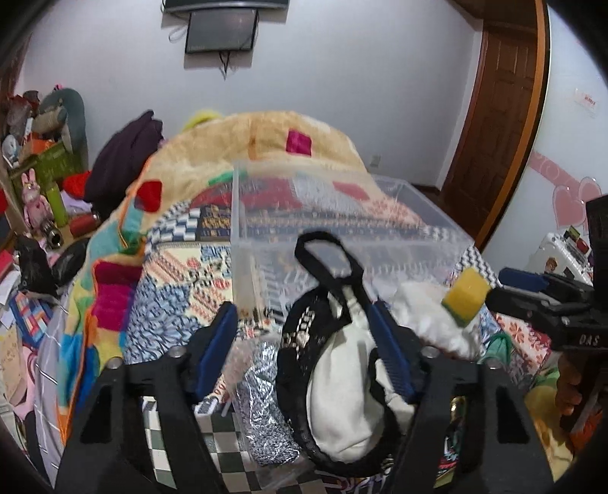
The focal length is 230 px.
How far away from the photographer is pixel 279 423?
103mm

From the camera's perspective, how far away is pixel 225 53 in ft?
3.17

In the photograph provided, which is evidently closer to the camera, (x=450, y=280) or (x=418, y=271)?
(x=418, y=271)

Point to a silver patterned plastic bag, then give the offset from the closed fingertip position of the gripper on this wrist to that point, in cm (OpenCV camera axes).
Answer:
(266, 399), offset (-2.2, 5.5, -1.7)

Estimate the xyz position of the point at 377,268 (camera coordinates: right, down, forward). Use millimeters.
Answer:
(64, 20, 197)

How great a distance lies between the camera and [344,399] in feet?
0.34

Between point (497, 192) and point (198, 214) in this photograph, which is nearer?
point (198, 214)

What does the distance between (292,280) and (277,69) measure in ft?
4.83

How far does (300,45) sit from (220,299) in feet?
5.05

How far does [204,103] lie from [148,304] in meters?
1.43

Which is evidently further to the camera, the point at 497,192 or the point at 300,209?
the point at 497,192

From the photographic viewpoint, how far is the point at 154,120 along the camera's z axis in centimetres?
67.8

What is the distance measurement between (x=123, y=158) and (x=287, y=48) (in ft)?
3.81

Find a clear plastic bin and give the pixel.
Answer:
(342, 213)

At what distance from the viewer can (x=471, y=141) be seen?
158.5 centimetres

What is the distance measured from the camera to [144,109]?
101.8 cm

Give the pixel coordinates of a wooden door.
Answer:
[498,125]

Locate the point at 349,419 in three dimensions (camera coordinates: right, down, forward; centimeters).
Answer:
(2.3, 8.9, 9.4)

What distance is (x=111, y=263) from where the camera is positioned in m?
0.31

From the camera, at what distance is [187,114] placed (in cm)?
115.9
